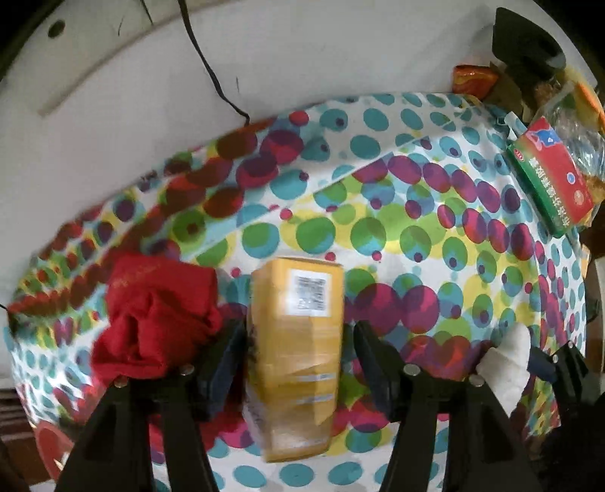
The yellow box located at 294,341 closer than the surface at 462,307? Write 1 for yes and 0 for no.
1
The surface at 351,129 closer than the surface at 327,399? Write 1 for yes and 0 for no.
0
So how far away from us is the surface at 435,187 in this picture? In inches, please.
5.9 in
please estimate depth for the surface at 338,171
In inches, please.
6.0 in
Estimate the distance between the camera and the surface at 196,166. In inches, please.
6.1 in
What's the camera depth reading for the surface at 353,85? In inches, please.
6.1 in
